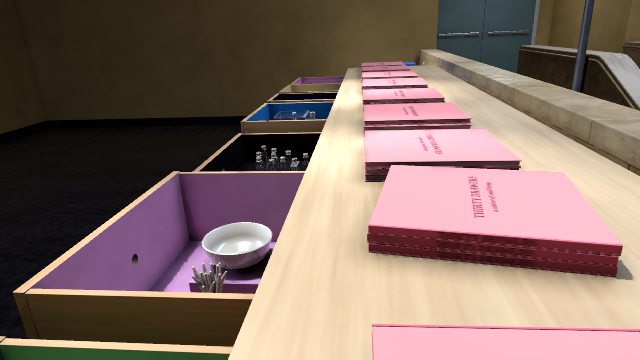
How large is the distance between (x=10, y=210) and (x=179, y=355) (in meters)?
3.52

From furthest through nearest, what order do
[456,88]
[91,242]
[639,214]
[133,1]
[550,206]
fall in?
[133,1] > [456,88] > [91,242] > [639,214] > [550,206]

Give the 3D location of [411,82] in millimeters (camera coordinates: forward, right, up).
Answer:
(1664, 361, 385)

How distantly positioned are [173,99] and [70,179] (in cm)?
228.0

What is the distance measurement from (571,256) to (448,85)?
1485 millimetres

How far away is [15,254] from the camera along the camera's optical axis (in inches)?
100.03

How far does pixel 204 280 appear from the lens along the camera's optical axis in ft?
2.07

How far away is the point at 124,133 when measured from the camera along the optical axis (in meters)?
5.64

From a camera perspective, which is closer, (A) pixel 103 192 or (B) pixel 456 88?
(B) pixel 456 88

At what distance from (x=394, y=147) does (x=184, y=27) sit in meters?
5.44

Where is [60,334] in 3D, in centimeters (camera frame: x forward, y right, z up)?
(54.1, -33.3, -19.8)

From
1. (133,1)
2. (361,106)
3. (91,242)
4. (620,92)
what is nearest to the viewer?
(91,242)

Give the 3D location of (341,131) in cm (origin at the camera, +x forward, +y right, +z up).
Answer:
(108.2, 5.5, 12.4)

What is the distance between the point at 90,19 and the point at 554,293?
651.8 cm

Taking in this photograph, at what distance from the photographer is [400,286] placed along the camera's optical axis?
42.7 centimetres

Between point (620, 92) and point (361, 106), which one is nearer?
point (361, 106)

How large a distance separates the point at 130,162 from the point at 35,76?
9.563ft

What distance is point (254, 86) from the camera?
567.0cm

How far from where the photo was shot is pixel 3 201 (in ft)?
11.16

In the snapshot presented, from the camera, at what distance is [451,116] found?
3.355 ft

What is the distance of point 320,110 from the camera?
5.997 ft

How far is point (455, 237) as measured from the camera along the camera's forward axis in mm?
457

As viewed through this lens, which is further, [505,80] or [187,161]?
[187,161]
